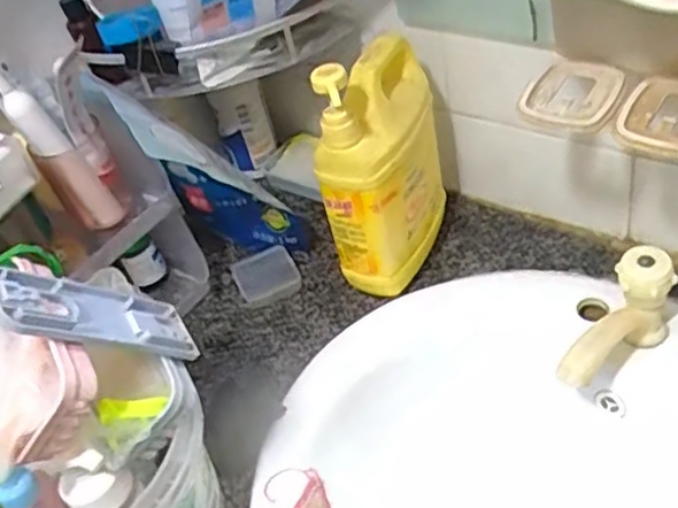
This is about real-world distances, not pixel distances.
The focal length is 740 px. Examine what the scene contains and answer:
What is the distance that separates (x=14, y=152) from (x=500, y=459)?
52.1 centimetres

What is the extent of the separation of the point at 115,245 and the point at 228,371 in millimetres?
170

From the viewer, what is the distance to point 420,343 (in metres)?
0.70

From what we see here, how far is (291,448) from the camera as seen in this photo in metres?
0.67

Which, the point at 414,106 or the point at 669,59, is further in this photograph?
the point at 414,106

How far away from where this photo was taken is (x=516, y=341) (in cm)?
69.5

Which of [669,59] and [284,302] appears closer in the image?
[669,59]

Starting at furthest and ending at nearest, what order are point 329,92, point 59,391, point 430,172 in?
point 430,172 → point 329,92 → point 59,391

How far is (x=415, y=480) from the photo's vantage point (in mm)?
691

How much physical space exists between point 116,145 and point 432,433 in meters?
0.40

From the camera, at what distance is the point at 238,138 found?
37.84 inches

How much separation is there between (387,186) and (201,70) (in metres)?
0.22

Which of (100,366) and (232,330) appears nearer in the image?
(100,366)

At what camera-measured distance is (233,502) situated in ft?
2.14

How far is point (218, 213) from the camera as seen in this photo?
35.12 inches

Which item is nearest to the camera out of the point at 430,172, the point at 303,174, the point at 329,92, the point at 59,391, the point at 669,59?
the point at 59,391

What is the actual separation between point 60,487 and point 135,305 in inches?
5.43

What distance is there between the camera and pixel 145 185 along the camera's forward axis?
74.1 cm

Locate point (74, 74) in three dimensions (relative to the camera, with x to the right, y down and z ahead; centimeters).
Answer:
(-24.6, -16.7, 68.9)

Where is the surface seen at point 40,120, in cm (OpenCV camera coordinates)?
(-27.4, -12.3, 68.3)

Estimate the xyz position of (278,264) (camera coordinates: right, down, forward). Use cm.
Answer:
(-6.8, 1.2, 84.2)

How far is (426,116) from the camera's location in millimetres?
713

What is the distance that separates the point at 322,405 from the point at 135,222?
0.826 feet
